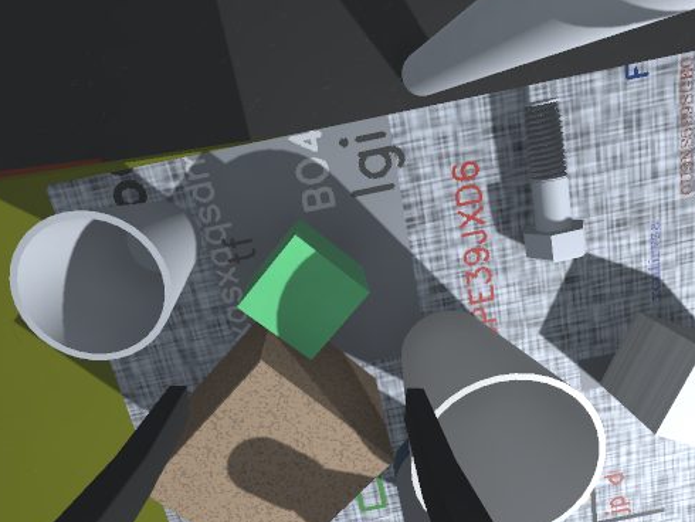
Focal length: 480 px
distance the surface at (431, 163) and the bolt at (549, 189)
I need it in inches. about 2.6 in
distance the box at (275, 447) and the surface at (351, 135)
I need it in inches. about 6.8 in
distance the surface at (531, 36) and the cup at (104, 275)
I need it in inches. about 15.6 in
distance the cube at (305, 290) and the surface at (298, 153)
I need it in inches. about 3.3 in
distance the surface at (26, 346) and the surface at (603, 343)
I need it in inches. about 14.7 in
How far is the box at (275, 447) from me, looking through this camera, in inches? about 9.1 in
